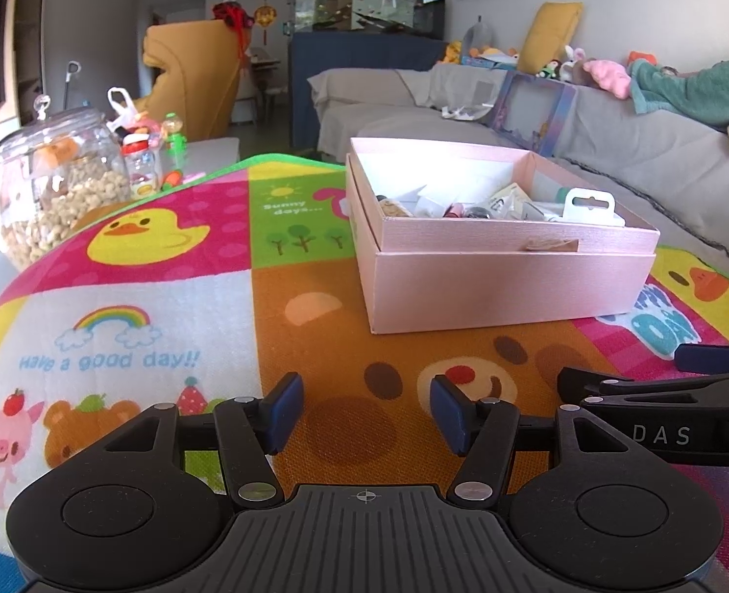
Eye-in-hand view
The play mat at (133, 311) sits 20 centimeters from the camera.
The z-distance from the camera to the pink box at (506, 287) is 19 centimeters.
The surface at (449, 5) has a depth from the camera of 179 centimeters.
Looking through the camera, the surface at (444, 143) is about 33 centimeters away.
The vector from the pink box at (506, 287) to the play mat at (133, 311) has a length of 23 centimeters.
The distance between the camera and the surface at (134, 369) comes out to 17 centimeters.
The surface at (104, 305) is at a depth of 20 centimeters.
